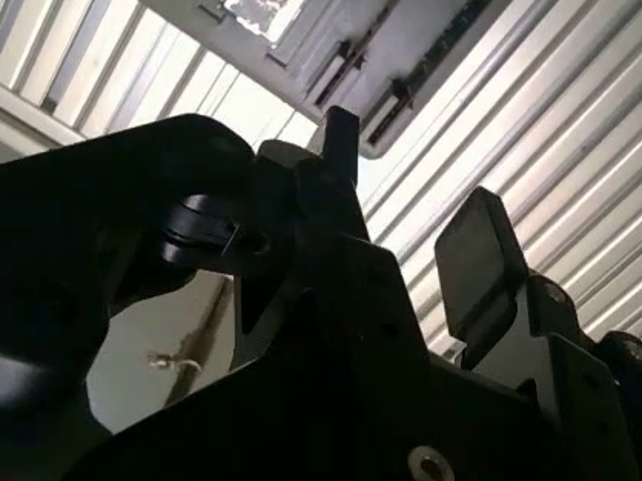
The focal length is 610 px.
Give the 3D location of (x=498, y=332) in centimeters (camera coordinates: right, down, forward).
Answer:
(3.6, 1.9, 12.2)

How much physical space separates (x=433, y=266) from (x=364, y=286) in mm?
330

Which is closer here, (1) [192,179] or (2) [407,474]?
(2) [407,474]

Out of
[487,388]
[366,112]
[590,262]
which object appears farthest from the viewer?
[590,262]

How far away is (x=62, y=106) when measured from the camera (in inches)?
14.93

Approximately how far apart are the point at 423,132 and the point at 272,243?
10.66 inches

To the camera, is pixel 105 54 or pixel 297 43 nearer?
pixel 297 43

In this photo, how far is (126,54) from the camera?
357mm

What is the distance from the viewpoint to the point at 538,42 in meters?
0.321

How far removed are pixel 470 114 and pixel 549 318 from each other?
25.8cm

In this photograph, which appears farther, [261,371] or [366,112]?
[366,112]

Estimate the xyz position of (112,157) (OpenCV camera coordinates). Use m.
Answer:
(-0.032, -0.013, 0.097)

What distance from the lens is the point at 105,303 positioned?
75 mm

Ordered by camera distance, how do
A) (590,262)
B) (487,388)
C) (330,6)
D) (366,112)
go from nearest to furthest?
(487,388) → (330,6) → (366,112) → (590,262)

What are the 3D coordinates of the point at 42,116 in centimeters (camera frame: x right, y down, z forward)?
(-17.1, -7.7, 38.6)

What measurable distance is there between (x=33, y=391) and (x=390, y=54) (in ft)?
0.957

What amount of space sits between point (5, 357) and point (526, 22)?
317 millimetres

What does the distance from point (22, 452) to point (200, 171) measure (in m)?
0.049

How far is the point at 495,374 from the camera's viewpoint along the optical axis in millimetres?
108

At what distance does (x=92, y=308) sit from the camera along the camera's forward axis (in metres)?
0.074

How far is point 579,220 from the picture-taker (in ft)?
1.232

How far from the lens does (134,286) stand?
0.096 m

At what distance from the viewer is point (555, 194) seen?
14.48 inches
